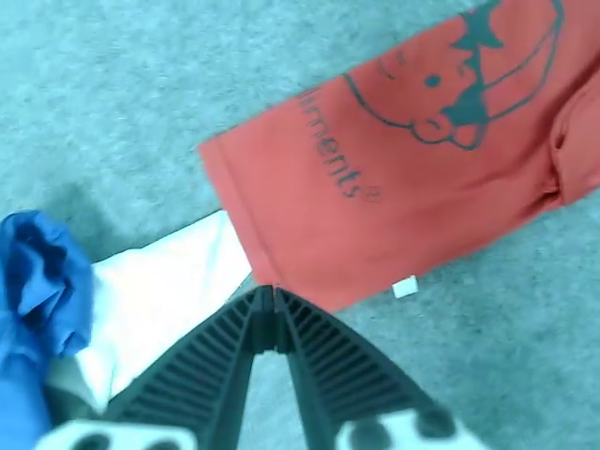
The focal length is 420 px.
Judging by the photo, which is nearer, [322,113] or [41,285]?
[41,285]

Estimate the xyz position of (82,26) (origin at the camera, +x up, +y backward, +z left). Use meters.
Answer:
(0.154, -0.328, 0.167)

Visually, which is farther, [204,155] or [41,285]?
[204,155]

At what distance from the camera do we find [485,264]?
27.4 cm

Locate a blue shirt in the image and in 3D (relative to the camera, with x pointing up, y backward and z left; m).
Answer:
[37, 282], at (-0.034, -0.258, 0.158)

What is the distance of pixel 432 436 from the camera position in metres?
0.072

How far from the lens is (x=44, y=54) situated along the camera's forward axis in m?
0.332

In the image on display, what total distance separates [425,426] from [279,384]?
22.9 centimetres

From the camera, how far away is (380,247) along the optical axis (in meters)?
0.283

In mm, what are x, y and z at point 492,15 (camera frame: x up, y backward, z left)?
(139, -279, -128)

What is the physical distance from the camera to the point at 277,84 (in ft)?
0.991

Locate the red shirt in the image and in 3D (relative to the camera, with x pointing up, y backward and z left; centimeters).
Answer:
[394, 159], at (4.5, -28.4, -6.4)

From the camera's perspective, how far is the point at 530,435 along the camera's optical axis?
264 mm

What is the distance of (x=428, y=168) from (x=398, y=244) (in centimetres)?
5.4

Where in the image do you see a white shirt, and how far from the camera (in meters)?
(160, 300), 0.288 meters

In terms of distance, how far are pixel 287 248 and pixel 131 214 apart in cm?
11.9

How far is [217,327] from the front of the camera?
0.109 metres

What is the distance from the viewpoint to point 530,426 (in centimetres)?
26.4

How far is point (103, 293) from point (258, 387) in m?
0.122
